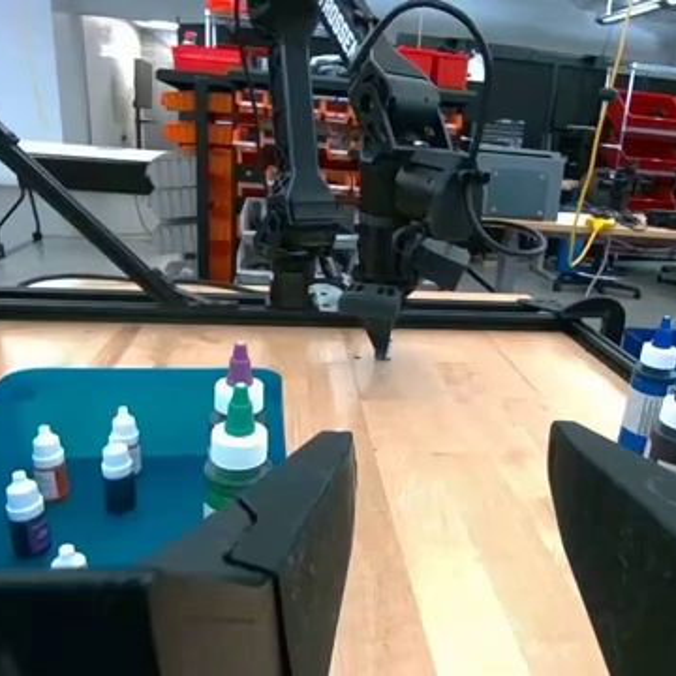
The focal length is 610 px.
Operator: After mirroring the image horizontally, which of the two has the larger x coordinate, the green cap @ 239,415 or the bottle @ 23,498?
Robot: the bottle
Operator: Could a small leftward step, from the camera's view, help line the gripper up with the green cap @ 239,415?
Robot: yes
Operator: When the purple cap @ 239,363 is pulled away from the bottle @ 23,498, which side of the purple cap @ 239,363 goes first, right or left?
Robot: right
